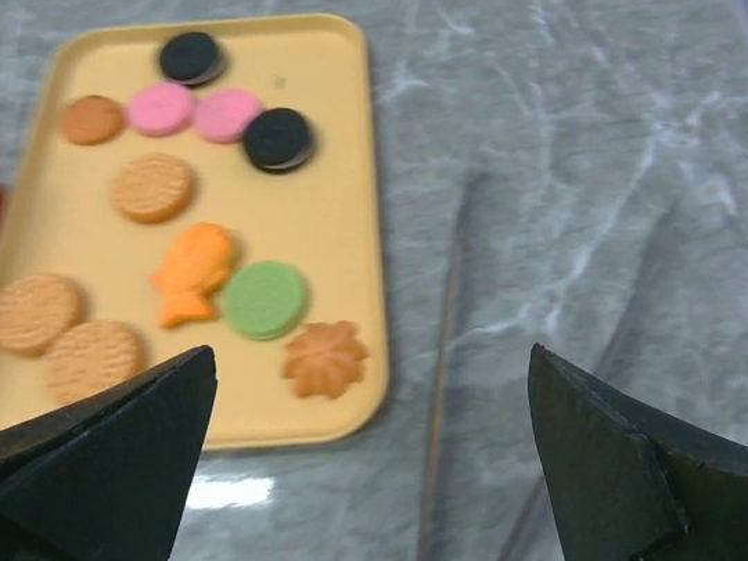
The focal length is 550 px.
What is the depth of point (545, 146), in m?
0.352
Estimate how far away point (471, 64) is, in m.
0.387
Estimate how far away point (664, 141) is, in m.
0.352
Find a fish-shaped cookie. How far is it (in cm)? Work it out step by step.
Position in the image: (197, 266)
Endpoints: (174, 325), (208, 223)
Apparent size = √((208 − 174)² + (325 − 223)²) = 108 px
Real size ≈ 6.0 cm
Distance = focal length × real size / apparent size = 550 × 6.0 / 108 = 30.6 cm
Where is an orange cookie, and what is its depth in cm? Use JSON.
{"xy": [36, 308], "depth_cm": 29.1}
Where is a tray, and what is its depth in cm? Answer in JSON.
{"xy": [310, 218], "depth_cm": 32.6}
